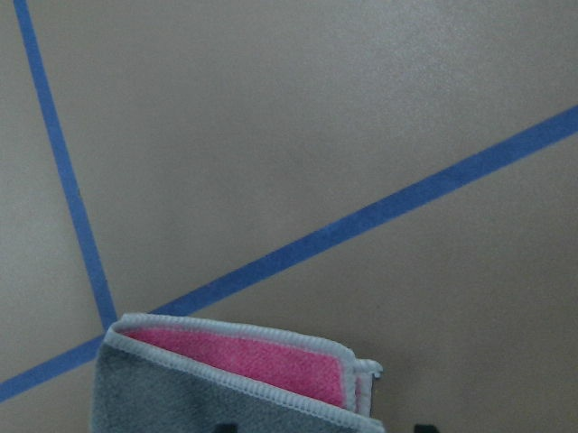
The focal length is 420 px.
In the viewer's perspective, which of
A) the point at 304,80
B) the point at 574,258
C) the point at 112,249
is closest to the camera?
the point at 574,258

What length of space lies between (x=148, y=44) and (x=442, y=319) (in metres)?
0.213

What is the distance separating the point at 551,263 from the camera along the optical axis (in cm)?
16.1

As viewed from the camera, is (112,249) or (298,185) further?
(112,249)

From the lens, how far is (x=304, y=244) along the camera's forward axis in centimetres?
19.3

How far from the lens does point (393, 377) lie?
172mm

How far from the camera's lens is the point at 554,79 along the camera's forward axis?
0.557 ft

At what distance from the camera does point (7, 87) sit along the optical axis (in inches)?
10.72

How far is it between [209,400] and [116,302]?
82 millimetres

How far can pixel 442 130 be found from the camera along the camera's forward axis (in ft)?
0.594

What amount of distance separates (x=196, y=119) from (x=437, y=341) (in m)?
0.159

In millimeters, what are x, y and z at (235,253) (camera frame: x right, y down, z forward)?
(-26, 19, 203)

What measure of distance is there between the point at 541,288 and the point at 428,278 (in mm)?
41

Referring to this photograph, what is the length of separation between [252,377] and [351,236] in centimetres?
7.4

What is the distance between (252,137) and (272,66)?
0.038 m

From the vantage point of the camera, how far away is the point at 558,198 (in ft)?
0.535

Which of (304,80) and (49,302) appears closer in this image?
(304,80)

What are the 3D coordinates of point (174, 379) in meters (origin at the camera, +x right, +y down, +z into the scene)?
(-0.049, 0.071, 0.179)

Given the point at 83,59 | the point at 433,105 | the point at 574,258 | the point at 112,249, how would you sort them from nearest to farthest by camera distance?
the point at 574,258
the point at 433,105
the point at 112,249
the point at 83,59

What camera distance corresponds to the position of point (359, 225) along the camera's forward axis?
0.610 feet

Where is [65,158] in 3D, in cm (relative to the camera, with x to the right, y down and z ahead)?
(-13.3, -3.4, 24.7)

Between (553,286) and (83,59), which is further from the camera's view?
(83,59)

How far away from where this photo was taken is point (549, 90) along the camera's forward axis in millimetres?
170
